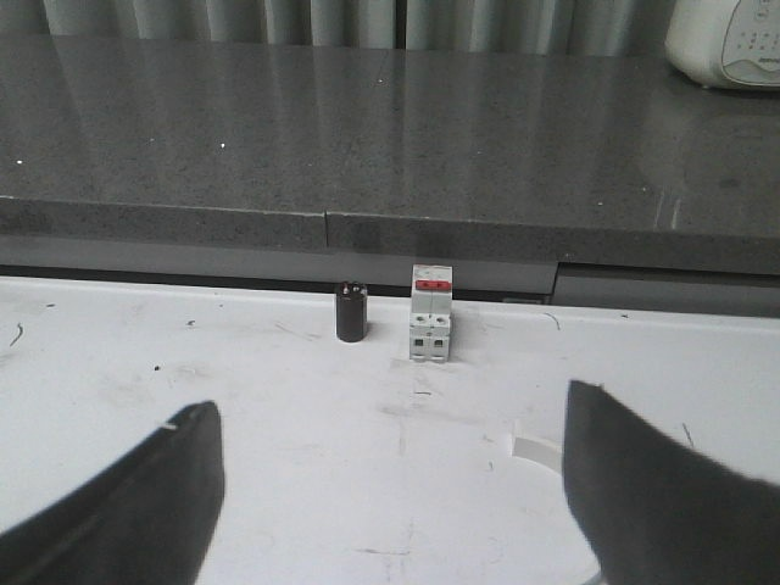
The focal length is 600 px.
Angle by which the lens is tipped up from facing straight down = 54 degrees
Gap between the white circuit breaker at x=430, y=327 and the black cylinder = 0.041 m
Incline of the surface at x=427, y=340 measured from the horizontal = 89 degrees
